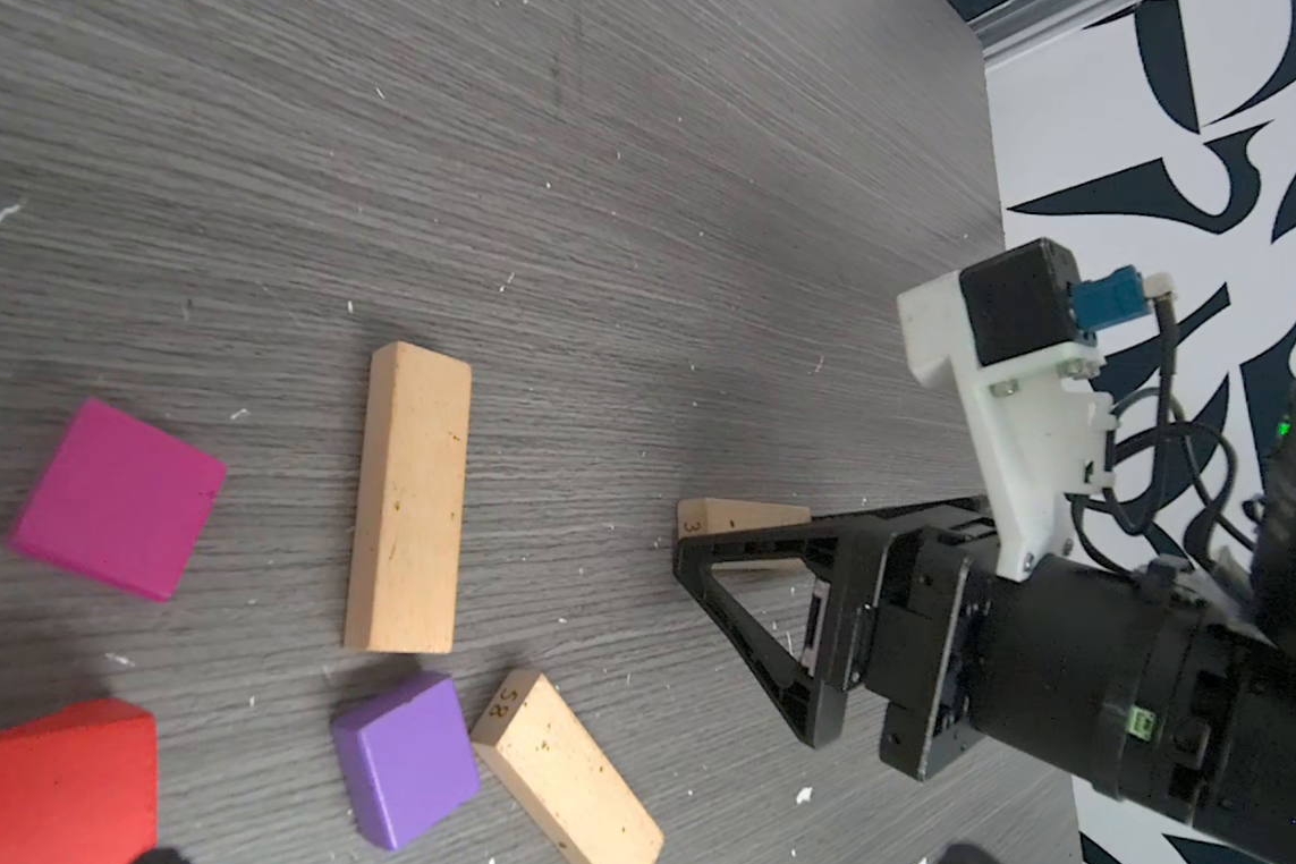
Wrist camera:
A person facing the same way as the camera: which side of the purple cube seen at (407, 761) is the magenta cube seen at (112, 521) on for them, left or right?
Left.
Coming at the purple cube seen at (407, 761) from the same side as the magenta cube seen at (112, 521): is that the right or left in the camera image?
Left.
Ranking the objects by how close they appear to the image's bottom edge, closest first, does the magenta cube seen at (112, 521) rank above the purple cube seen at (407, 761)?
No.
